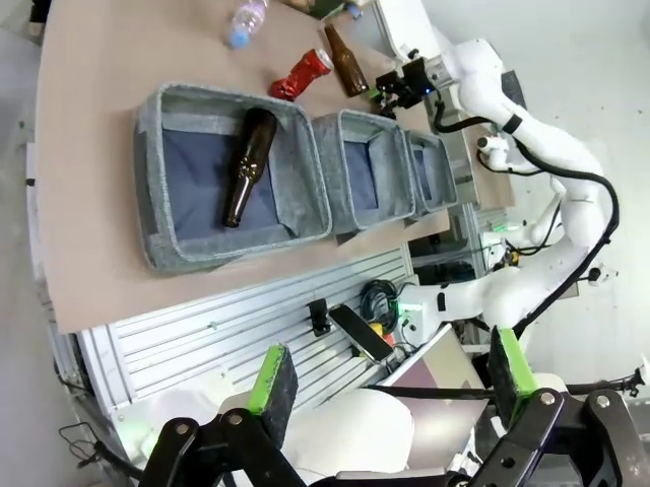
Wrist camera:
- distance from camera to the spot at (431,129)?
A. 248 centimetres
B. 127 centimetres
- B
- Between the spot at (95,16) and the spot at (488,17), what's closest to the camera?
A. the spot at (95,16)
B. the spot at (488,17)
- A
- Which is nearest the camera out of the spot at (173,433) and the spot at (606,80)?
A. the spot at (606,80)
B. the spot at (173,433)
- B
- How far off is the spot at (285,269) from whoever took this picture?
A. 62 centimetres
B. 31 centimetres
- A
- Give me the depth of the spot at (268,177).
A. 89 centimetres
B. 193 centimetres
C. 131 centimetres
D. 61 centimetres
- D
